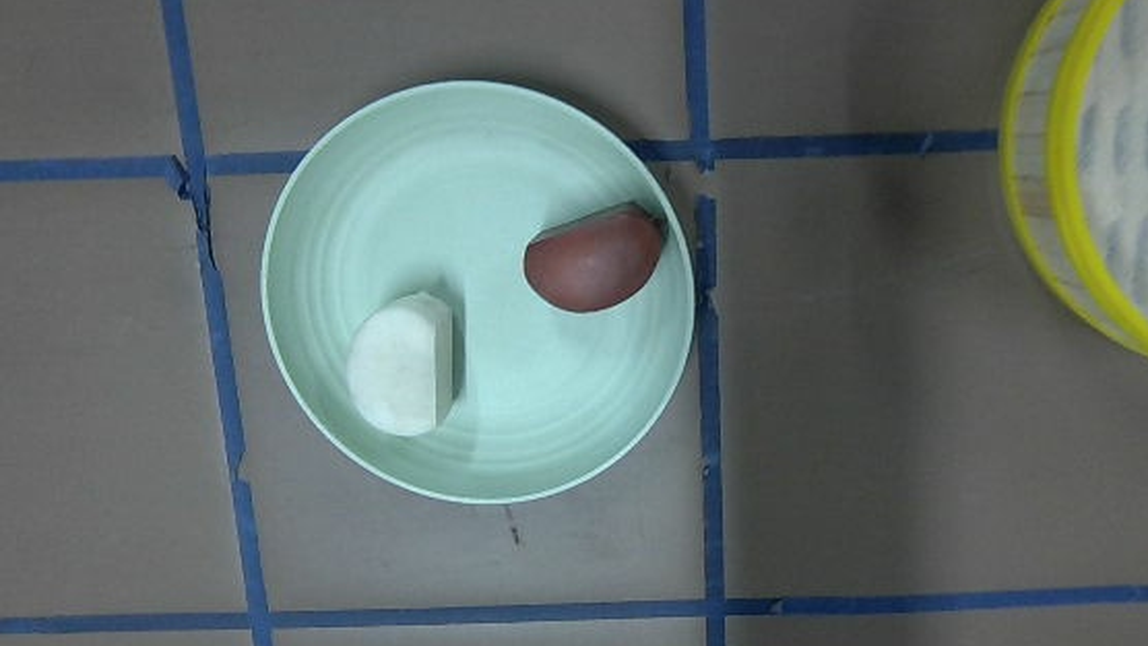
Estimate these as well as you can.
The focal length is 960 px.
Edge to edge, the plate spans 7.7 inches.
